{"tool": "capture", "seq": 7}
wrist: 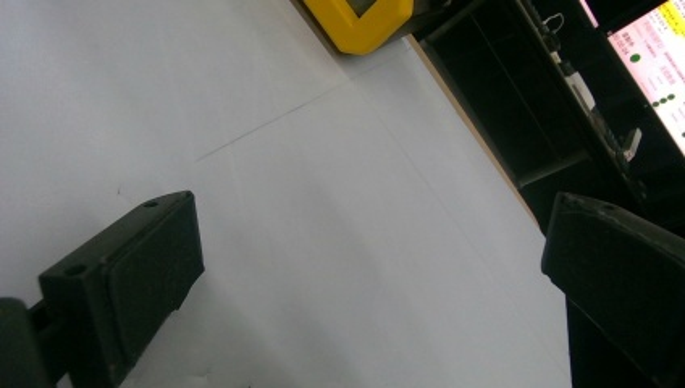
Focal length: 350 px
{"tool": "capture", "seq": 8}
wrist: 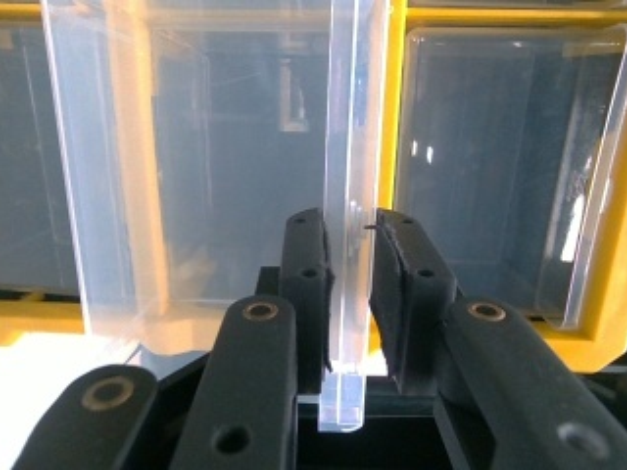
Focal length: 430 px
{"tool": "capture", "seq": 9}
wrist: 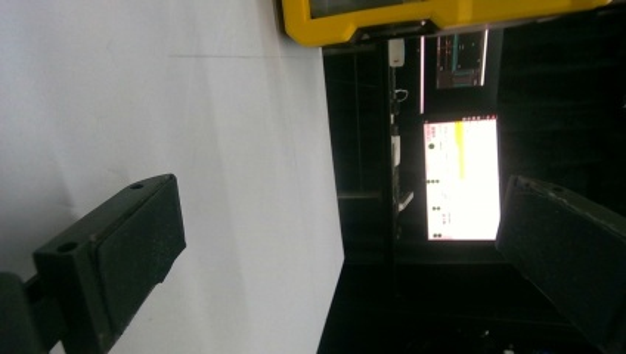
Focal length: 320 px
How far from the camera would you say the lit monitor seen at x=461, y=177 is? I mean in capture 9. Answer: I'd estimate 149.7 cm.
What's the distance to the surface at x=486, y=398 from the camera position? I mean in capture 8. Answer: The depth is 5.9 cm.
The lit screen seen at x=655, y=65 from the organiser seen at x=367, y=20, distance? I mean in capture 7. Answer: I get 142.1 cm.
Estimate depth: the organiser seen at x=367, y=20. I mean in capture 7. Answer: Looks like 20.0 cm.
